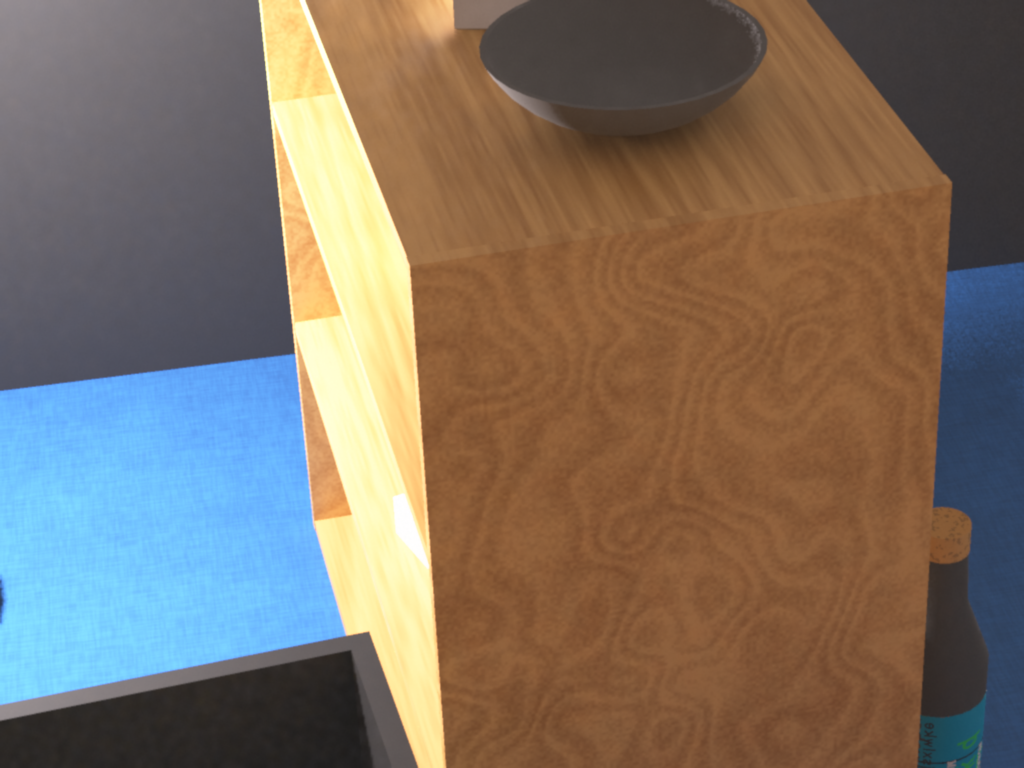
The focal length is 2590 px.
(1) Between the bowl at (623, 60) and the spot at pixel (330, 691), what's the distance?
Solution: It comes to 0.41 m.
(2) How far away from the viewer does the spot at pixel (984, 143) sit?
Solution: The depth is 2.05 m.
(3) Between the spot at pixel (952, 655) and the spot at pixel (716, 285), what's the distance?
Solution: That's roughly 0.37 m.
(4) In this picture, how far from the camera is the spot at pixel (716, 285)?
Solution: That's 1.20 m.
(5) The bowl at (623, 60) is how far from the camera?
Solution: Estimated at 1.31 m.
(6) Could you tell me how far apart the spot at pixel (702, 148) and the spot at pixel (350, 575) really are?
Solution: It's about 0.64 m.
(7) need distance the spot at pixel (984, 143) to the spot at pixel (489, 554)
Solution: The distance is about 0.93 m.
